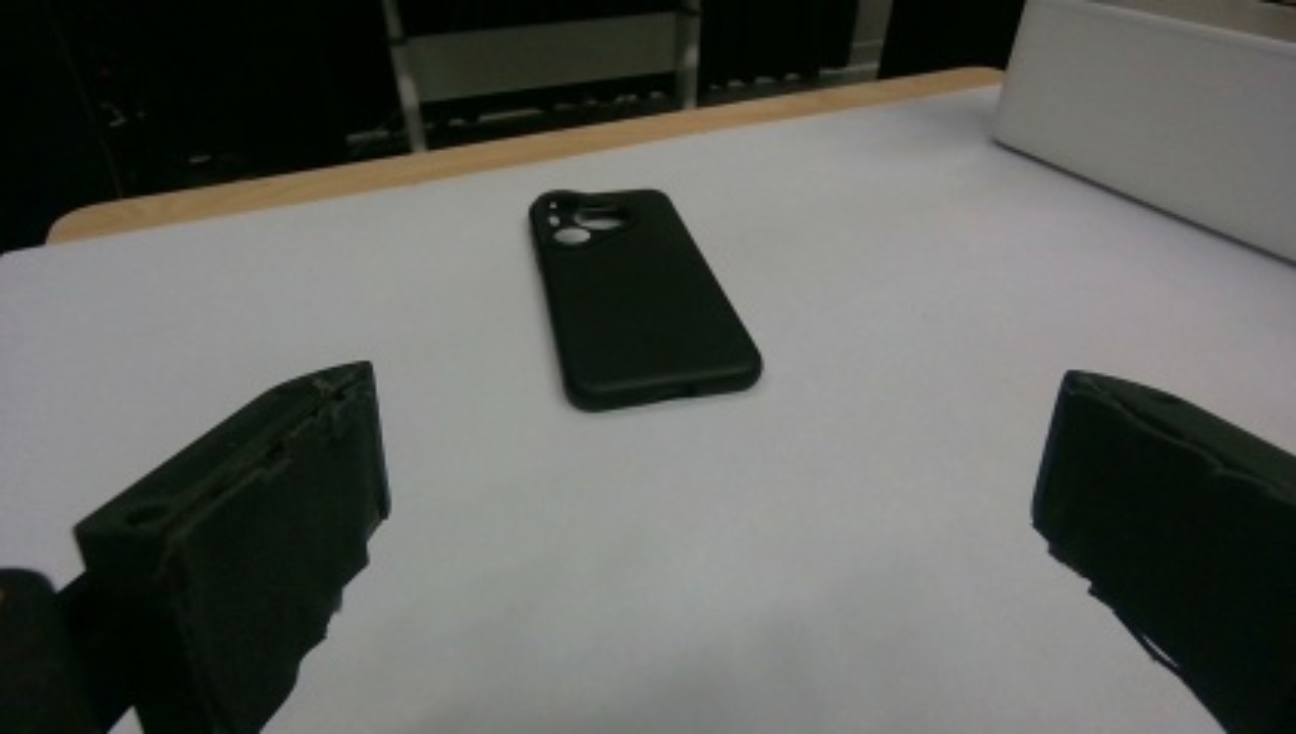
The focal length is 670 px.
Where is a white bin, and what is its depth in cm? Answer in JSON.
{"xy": [1147, 105], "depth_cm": 36.7}
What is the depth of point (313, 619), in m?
0.073
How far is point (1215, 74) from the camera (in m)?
0.337
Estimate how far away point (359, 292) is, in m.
0.304
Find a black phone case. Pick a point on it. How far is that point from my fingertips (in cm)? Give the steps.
Where the fingertips would meet: pixel (704, 411), depth ≈ 11.4 cm
Black phone case: pixel (643, 298), depth ≈ 28.7 cm
Ahead = object depth - fingertip depth = 28.7 - 11.4 = 17.3 cm
Right of the fingertips ≈ -1.2 cm
Down from the fingertips ≈ -3.8 cm
Straight-line distance = √(ahead² + right² + down²) = √(17.3² + (-1.2)² + (-3.8)²) = 17.8 cm
